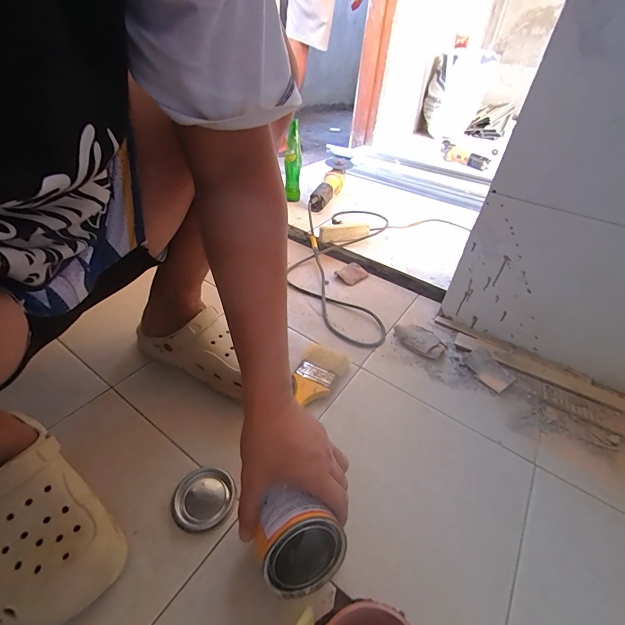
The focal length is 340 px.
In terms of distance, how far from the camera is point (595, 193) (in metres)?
0.493

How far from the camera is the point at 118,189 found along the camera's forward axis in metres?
0.375

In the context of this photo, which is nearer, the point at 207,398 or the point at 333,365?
the point at 207,398

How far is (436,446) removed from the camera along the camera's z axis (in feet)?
1.652

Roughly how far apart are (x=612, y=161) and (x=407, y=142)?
1.813 m

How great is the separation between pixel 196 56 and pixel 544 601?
1.988ft

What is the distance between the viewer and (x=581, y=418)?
0.543 m

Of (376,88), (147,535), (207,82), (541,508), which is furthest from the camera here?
(376,88)

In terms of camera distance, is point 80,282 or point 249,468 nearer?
point 249,468

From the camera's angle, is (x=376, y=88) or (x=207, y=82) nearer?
(x=207, y=82)

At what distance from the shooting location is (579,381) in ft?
1.950

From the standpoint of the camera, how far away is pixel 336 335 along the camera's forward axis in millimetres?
680

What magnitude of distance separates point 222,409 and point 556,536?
1.555 feet

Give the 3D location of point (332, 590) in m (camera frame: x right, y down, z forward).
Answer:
(0.022, 0.301, 0.364)

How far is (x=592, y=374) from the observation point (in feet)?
1.982

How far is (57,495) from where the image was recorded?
14.04 inches

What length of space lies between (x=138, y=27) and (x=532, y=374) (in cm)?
71.1

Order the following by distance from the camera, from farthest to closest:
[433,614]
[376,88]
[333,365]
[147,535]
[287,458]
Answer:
1. [376,88]
2. [333,365]
3. [147,535]
4. [433,614]
5. [287,458]

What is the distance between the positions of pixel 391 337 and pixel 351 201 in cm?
66.0

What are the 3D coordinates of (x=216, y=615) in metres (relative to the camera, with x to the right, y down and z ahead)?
(-0.098, 0.311, 0.344)

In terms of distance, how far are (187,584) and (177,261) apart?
16.75 inches

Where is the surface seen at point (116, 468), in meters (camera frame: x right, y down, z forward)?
(-0.268, 0.214, 0.457)

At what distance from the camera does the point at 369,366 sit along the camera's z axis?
24.56 inches
